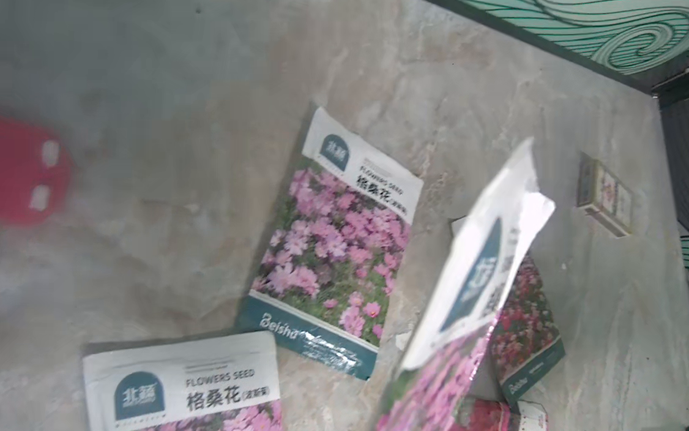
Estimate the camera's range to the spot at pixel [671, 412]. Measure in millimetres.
526 mm.

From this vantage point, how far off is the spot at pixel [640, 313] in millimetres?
535 mm.

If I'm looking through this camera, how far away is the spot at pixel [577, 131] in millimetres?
546 mm.

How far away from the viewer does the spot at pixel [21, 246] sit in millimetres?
219 mm.

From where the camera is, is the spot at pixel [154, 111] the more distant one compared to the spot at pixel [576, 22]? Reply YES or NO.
NO.

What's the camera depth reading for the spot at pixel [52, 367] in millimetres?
211 mm.

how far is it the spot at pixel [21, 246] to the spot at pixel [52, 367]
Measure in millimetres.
63 mm.

